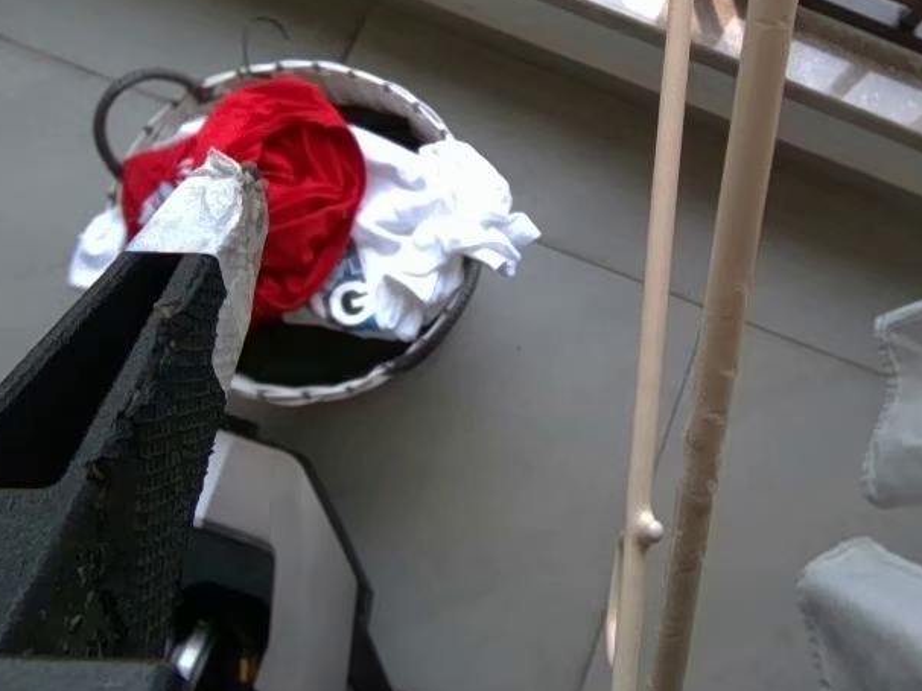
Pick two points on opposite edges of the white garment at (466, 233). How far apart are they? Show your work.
Actual size ≈ 18.3 cm
Endpoints: (353, 232), (539, 235)
Size in pixels = √((539 − 353)² + (235 − 232)²) = 186 px
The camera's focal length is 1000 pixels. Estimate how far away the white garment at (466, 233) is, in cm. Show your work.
Distance from the camera = focal length × actual size / size in pixels = 1000 × 18.3 / 186 = 98.4 cm
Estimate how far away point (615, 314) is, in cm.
130.3
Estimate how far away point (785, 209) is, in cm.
130.0
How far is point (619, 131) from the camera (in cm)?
137.6
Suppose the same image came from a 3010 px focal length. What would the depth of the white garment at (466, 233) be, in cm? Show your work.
Distance from the camera = focal length × actual size / size in pixels = 3010 × 18.3 / 186 = 296.1 cm
